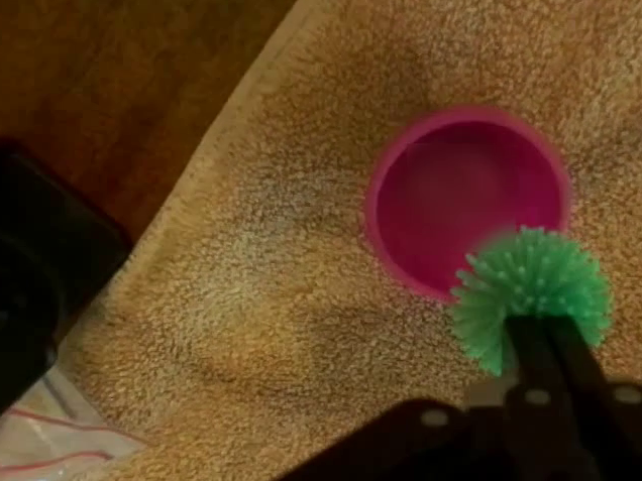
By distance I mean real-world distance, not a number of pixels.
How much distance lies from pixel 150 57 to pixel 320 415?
0.143 metres

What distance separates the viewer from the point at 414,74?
0.229m

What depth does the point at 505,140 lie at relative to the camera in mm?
215

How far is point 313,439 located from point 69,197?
0.418ft

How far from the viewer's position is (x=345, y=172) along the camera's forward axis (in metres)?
0.245

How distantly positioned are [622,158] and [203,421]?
0.600 feet

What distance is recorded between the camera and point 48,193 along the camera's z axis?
9.87 inches

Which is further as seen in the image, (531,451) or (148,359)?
(148,359)

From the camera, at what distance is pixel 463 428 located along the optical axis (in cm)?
11.7

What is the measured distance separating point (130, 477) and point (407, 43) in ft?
0.664

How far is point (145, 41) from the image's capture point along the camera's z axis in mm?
237

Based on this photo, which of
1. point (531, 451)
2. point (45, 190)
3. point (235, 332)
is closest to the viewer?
point (531, 451)

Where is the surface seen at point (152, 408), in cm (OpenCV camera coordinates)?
(-6.3, 6.5, 29.0)

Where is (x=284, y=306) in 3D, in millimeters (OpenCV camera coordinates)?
(-13, 24, 268)

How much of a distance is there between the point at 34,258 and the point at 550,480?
0.179 meters

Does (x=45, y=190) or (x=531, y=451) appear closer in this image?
(x=531, y=451)

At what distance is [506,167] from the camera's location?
23.1 cm

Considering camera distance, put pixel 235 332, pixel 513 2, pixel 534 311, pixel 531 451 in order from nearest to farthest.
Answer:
pixel 531 451 → pixel 534 311 → pixel 513 2 → pixel 235 332

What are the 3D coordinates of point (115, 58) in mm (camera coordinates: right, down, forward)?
(-62, -56, 240)

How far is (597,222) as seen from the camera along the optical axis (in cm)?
24.4

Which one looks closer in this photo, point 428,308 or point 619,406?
point 619,406

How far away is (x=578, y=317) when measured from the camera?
0.160 metres

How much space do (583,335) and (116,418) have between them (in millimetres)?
195
